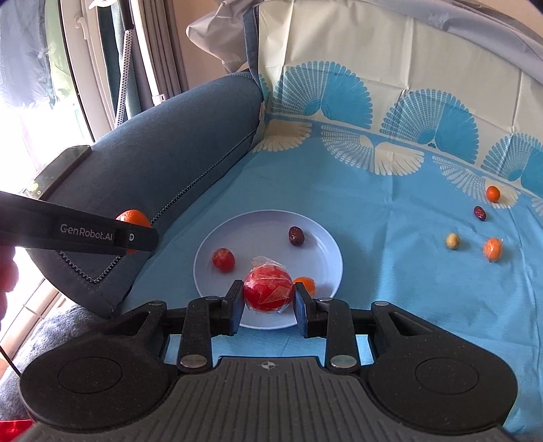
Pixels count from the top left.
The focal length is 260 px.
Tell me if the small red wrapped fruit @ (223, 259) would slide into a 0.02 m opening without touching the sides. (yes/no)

no

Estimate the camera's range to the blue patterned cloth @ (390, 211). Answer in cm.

Depth: 42.0 cm.

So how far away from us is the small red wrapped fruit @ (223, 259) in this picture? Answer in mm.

337 mm.

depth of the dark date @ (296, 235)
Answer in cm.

36.6 cm or so.

